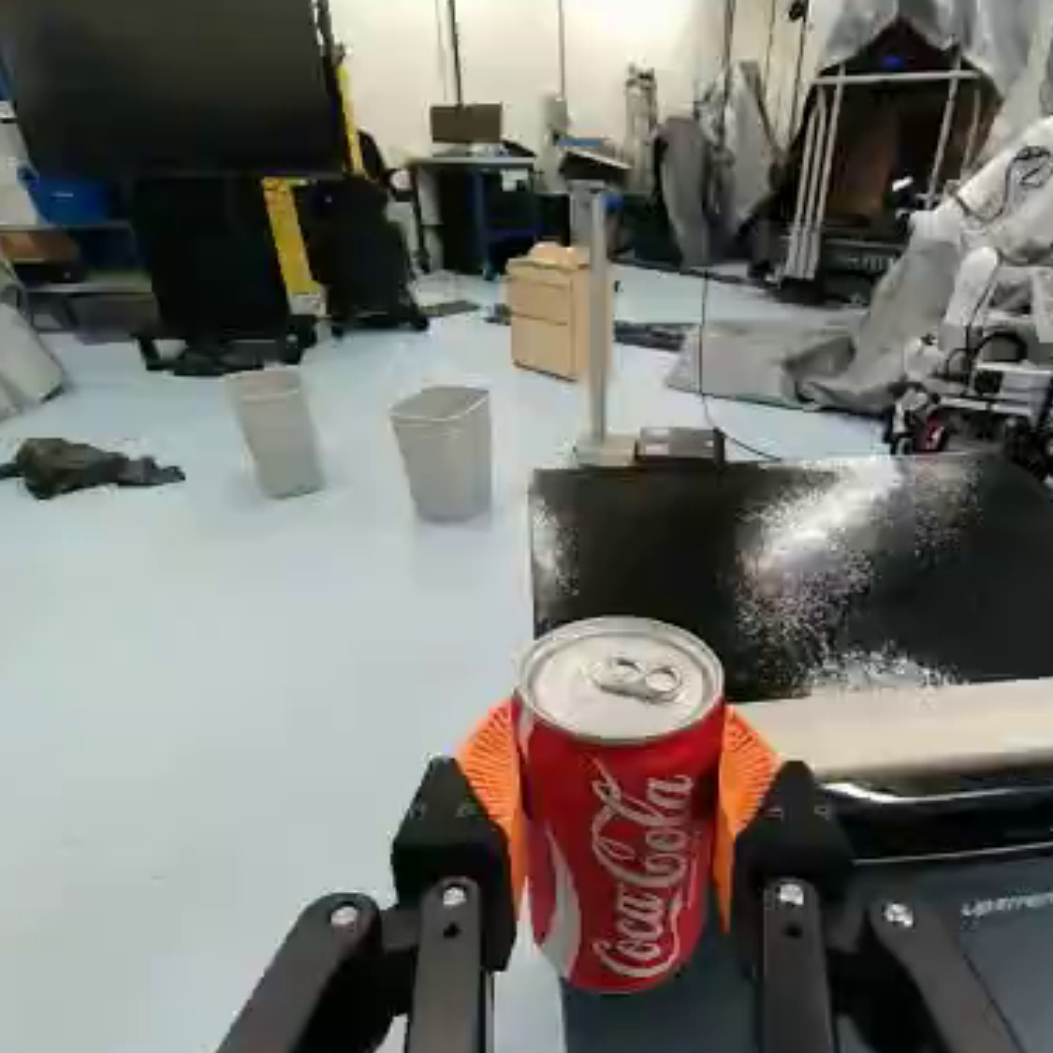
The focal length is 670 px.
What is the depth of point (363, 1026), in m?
0.120
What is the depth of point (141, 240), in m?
3.482
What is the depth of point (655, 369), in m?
4.000
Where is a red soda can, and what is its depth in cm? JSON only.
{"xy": [624, 860], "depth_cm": 19.0}
